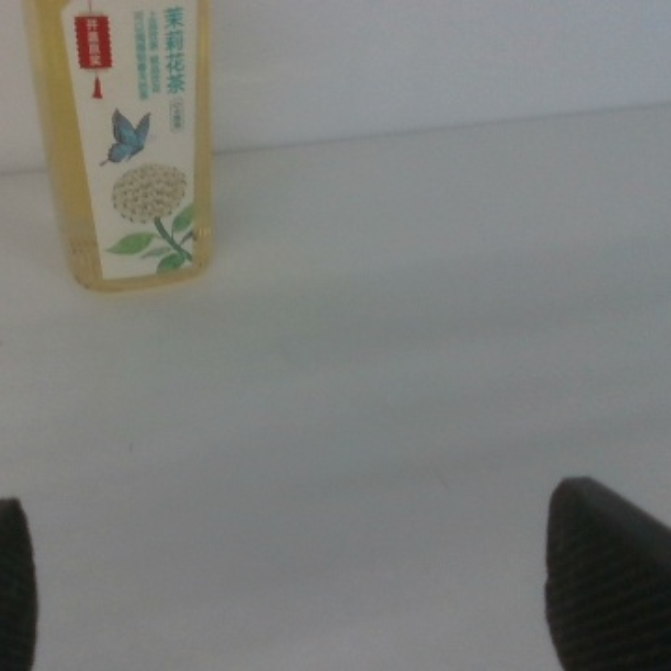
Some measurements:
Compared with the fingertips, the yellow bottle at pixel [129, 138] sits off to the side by 0.06 metres left.
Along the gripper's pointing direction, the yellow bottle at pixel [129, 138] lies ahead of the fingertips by 0.21 metres.
